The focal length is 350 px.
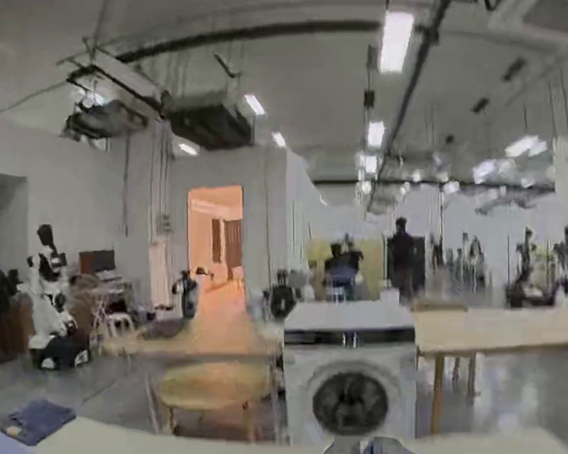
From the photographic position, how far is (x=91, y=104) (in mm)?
5175

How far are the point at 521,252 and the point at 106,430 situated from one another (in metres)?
6.935

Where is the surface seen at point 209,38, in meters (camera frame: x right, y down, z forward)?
(-0.994, -2.288, 3.954)

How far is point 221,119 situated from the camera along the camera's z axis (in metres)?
5.598

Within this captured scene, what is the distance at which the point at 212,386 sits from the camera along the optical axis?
6.041ft

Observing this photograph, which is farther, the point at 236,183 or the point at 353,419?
the point at 236,183

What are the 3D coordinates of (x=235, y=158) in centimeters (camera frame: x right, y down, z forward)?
(-94.5, -131.8, 674.5)

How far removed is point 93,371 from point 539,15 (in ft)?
18.152

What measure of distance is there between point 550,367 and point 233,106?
5.784 m

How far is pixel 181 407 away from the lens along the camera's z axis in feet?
5.201

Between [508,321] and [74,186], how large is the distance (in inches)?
241.75

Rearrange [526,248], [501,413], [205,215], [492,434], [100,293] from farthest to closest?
[205,215] → [526,248] → [100,293] → [501,413] → [492,434]

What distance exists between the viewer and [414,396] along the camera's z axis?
134.4 cm

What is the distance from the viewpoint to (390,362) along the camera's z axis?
4.480ft

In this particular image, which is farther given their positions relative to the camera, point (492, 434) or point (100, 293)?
point (100, 293)

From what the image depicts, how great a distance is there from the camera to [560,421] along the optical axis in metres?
1.579

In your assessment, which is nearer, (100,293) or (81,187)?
(100,293)

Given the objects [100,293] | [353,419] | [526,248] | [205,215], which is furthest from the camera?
[205,215]

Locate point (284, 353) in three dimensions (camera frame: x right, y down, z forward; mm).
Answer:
(-12, 537, 1451)

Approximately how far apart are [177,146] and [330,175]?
3.533 m

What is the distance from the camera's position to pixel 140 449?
3.093ft

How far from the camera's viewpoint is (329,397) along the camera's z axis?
1.430 metres

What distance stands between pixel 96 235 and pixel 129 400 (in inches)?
153.04
